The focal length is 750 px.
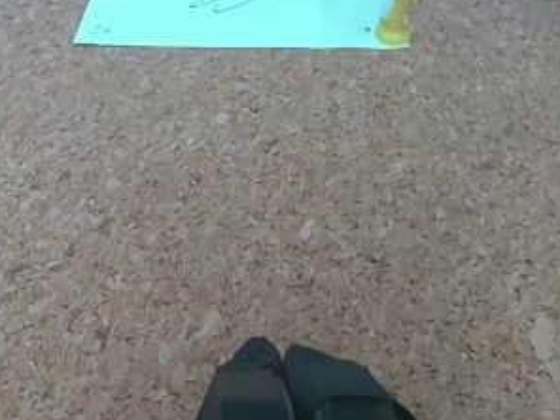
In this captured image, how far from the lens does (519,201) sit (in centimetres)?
13.4

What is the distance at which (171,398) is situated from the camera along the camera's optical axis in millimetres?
105

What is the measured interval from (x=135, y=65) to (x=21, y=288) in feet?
0.218

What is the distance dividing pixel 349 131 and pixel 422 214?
0.026 m

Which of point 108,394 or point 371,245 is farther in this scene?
point 371,245

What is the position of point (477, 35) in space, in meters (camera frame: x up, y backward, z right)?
(0.038, -0.173, 0.043)

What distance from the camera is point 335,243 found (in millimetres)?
128

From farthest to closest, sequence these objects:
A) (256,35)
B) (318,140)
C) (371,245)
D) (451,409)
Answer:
(256,35)
(318,140)
(371,245)
(451,409)

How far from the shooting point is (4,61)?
17.2 centimetres

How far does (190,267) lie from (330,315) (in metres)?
0.025

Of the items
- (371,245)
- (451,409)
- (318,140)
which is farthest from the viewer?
(318,140)

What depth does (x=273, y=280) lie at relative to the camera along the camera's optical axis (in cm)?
12.1

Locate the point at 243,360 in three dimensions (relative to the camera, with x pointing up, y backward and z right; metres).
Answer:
(-0.021, -0.103, -0.005)

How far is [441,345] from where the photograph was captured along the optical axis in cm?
11.2

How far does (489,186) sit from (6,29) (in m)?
0.120

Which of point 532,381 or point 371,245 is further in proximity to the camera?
point 371,245

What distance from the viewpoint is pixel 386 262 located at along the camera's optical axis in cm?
12.4

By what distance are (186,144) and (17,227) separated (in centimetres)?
3.7

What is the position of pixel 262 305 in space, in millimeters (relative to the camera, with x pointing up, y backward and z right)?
(-15, -118, -3)

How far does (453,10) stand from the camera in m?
0.181

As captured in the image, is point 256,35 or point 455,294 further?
point 256,35

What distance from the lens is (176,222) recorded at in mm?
132
